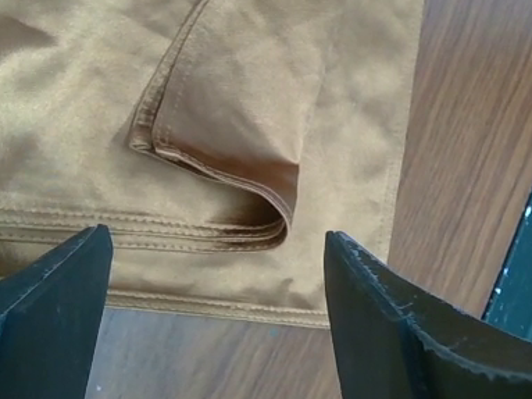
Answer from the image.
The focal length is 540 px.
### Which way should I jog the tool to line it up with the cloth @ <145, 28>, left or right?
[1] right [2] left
[2]

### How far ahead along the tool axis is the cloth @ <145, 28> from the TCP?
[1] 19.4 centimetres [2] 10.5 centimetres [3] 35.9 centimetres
[2]

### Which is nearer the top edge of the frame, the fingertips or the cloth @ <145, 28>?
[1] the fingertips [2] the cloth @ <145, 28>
[2]

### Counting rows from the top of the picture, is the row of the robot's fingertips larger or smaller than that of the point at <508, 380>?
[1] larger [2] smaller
[2]

